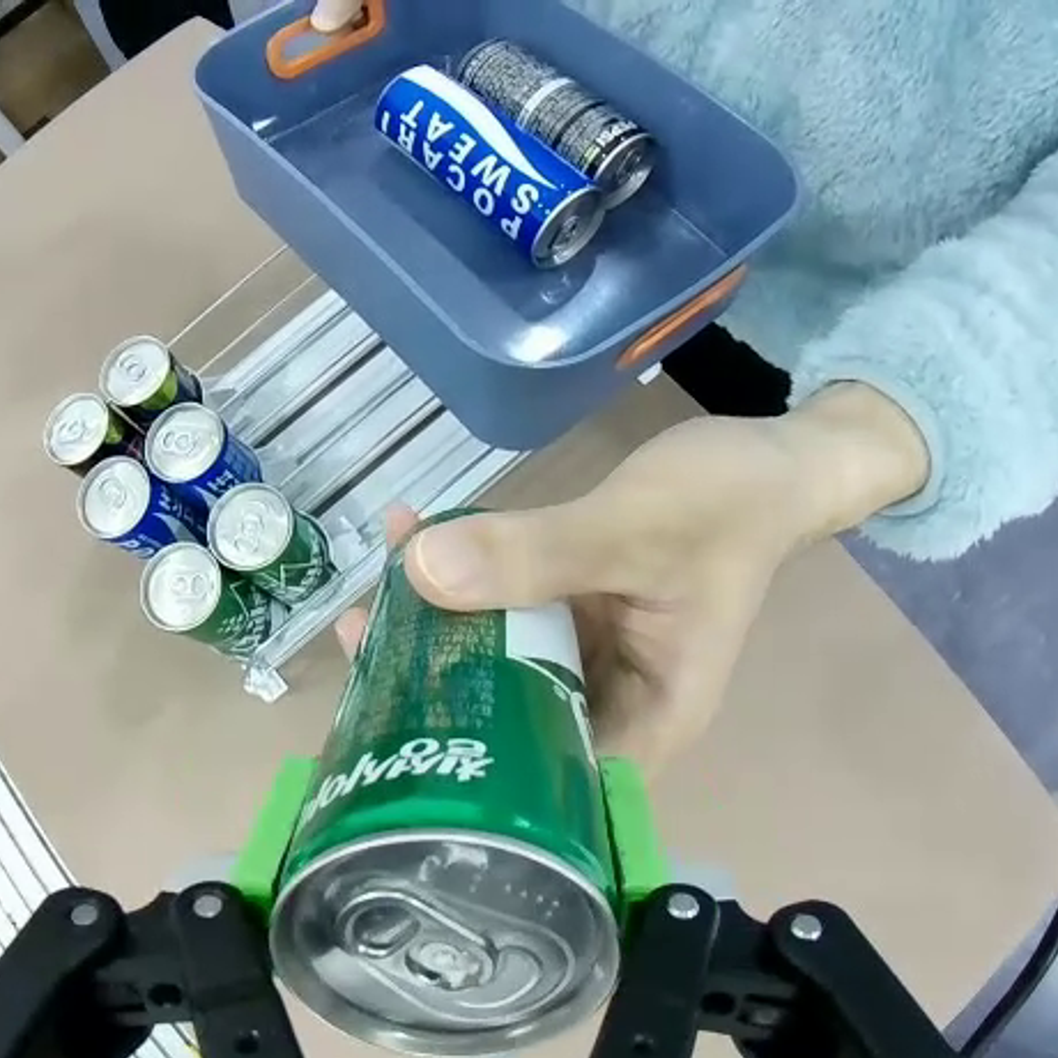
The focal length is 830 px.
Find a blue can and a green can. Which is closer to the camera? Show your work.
Blue can: pixel (516, 182), depth: about 37.1 cm
Green can: pixel (445, 909), depth: about 10.3 cm
Depths: 10.3 < 37.1
Closer: green can
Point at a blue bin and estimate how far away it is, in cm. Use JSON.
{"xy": [709, 208], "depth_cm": 39.2}
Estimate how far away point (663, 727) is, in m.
0.23
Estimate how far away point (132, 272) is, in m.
0.69
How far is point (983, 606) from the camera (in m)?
1.37
